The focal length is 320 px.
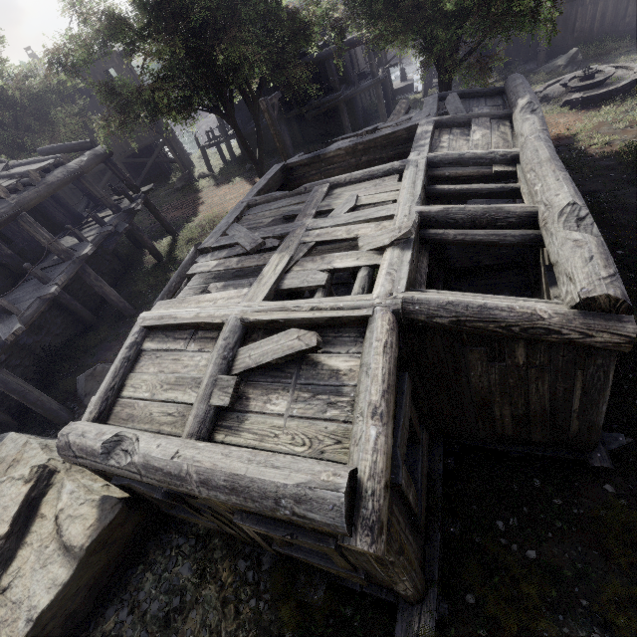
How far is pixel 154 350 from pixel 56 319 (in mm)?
9740

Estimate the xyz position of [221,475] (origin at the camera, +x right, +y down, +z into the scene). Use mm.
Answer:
(-965, 1558, 3166)

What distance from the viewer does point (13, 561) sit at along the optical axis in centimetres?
474

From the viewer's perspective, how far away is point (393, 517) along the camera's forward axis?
3.40 m

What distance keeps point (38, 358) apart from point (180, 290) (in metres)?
7.31

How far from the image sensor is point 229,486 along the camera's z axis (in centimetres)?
311

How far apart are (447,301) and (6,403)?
510 inches

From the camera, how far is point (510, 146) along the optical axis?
263 inches

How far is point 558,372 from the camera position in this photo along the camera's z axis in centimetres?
385

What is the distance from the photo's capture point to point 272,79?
18.2 meters

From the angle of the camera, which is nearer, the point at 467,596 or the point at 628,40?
the point at 467,596

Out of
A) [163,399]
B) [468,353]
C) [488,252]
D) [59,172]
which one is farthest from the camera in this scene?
[59,172]

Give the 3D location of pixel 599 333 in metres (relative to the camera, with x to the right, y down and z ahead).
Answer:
(2.90, 0.16, 3.29)

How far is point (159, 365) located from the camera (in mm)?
5191

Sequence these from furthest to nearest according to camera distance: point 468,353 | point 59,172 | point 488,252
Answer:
point 59,172, point 488,252, point 468,353

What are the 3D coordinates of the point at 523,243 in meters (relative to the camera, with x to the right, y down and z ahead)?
(3.06, -1.12, 4.76)

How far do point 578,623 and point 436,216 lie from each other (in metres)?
5.60

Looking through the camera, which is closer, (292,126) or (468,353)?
(468,353)

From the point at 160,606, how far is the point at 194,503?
2.40m

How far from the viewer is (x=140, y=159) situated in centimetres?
2650

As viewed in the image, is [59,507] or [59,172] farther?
[59,172]

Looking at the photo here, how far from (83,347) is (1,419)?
3213mm

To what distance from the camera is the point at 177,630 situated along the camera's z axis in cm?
492
